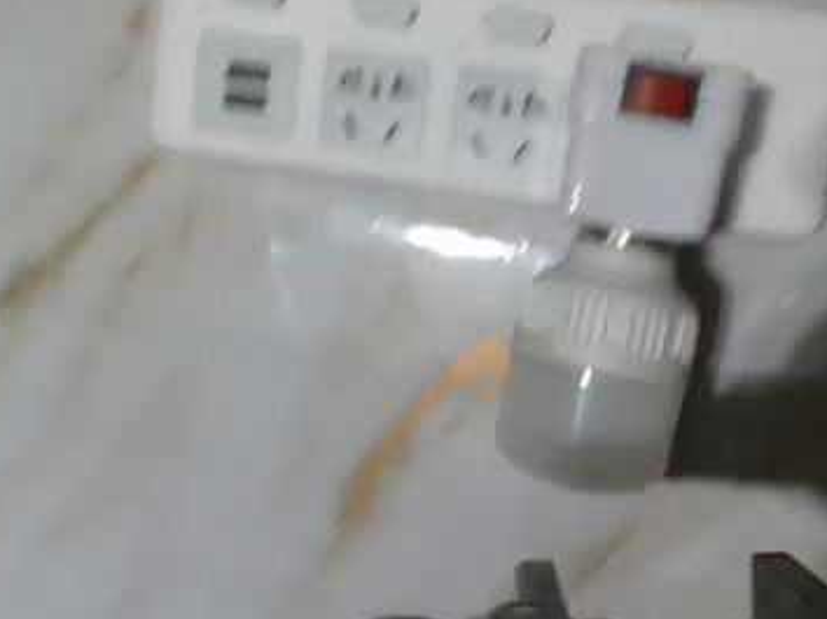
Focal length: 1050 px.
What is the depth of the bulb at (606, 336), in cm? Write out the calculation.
True span ≈ 6.5 cm
Opposite edges: (570, 483), (630, 243)
Span in the image = √((630 − 570)² + (483 − 243)²) = 247 px
Distance from the camera = focal length × true span ÷ span in the image = 1050 × 6.5 ÷ 247 = 27.6 cm
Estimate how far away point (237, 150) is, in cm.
34.2
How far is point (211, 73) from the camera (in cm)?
33.9
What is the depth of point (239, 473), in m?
0.39
